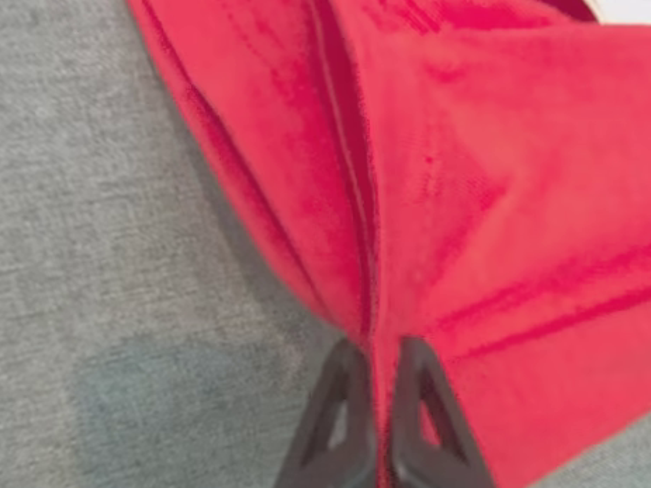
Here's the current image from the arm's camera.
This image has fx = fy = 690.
How far back from the lens is the spot at pixel <13, 236>?
=> 12.4 cm.
Please give distance of the spot at pixel <238, 359> from the spot at pixel <610, 204>.
=> 7.7 cm.
Is the spot at pixel <238, 359> less than 5.3 cm out from the lens?
=> No.
What is the distance between the camera and the spot at pixel <409, 156>?
=> 11.5 cm.
